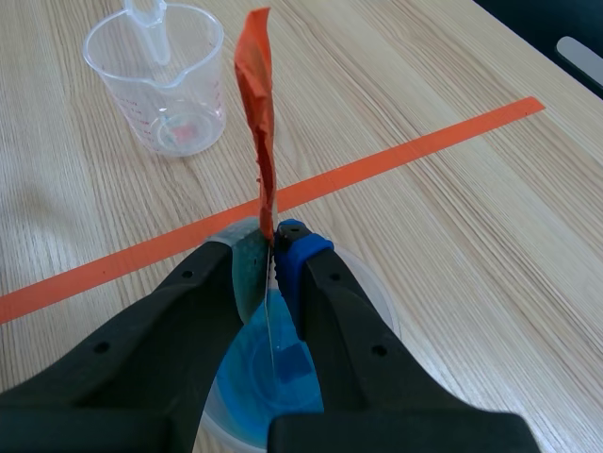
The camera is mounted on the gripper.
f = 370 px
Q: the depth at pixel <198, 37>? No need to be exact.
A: It's about 29 cm away.
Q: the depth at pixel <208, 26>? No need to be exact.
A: It's about 27 cm away.
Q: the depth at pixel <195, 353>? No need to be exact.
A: It's about 9 cm away.
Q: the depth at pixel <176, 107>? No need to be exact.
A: It's about 25 cm away.
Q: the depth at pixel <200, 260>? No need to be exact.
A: It's about 10 cm away.
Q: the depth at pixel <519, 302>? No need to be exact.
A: It's about 25 cm away.
